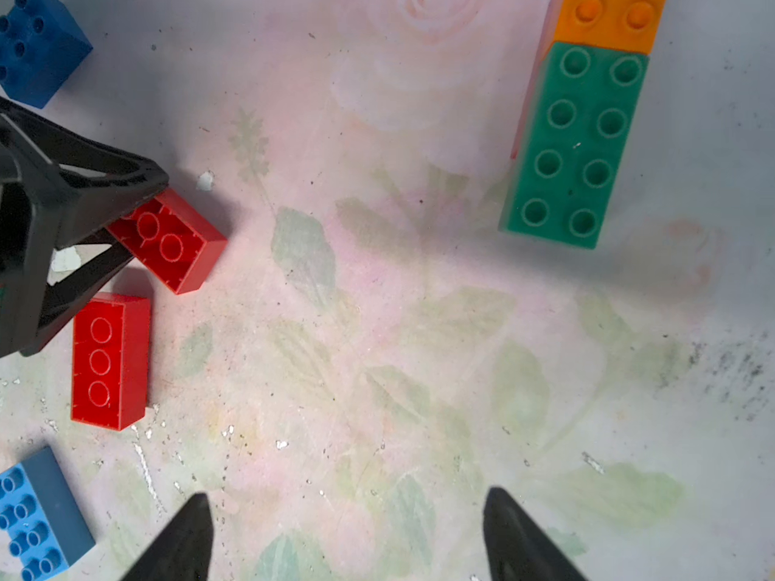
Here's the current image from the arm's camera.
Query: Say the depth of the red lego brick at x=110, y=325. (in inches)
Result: Looks like 8.5 in.
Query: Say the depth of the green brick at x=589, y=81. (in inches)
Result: Looks like 5.7 in.
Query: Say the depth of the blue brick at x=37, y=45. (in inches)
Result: Looks like 8.5 in.
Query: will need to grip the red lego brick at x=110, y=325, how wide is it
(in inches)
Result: Maybe 1.5 in.
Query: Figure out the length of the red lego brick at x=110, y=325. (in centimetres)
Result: Estimated 6.7 cm.
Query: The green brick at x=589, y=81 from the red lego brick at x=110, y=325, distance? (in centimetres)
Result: About 23.6 cm apart.
